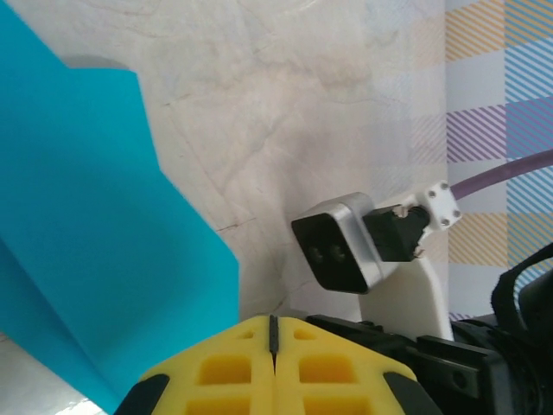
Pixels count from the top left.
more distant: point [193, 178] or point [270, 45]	point [270, 45]
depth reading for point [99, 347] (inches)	4.1
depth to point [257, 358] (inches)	2.7
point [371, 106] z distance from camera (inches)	11.1
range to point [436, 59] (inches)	18.9
